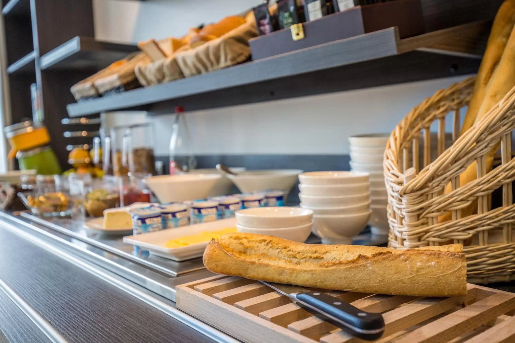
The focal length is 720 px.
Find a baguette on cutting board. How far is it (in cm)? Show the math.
Pixel: (341, 265)
Edges: (205, 255), (465, 275)
Span in the image = sqrt((465 - 205)**2 + (275 - 255)**2) = 261 px
Physical span ~ 38.1 cm
Distance = focal length * physical span / span in the image = 720 * 38.1 / 261 = 105.1 cm
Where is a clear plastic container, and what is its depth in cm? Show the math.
Pixel: (138, 149)
Edges: (138, 124), (139, 174)
Span in the image = sqrt((139 - 138)**2 + (174 - 124)**2) = 50 px
Physical span ~ 17.4 cm
Distance = focal length * physical span / span in the image = 720 * 17.4 / 50 = 250.6 cm
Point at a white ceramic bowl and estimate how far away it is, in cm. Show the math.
Pixel: (273, 217)
Edges: (236, 217), (312, 216)
Span in the image = sqrt((312 - 236)**2 + (217 - 216)**2) = 76 px
Physical span ~ 13.4 cm
Distance = focal length * physical span / span in the image = 720 * 13.4 / 76 = 126.9 cm
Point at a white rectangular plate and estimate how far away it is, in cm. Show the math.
Pixel: (170, 234)
Edges: (124, 242), (235, 225)
Span in the image = sqrt((235 - 124)**2 + (242 - 225)**2) = 112 px
Physical span ~ 21.8 cm
Distance = focal length * physical span / span in the image = 720 * 21.8 / 112 = 140.1 cm
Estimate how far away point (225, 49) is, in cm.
163.4
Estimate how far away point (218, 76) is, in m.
1.650
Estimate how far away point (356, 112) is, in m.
1.815
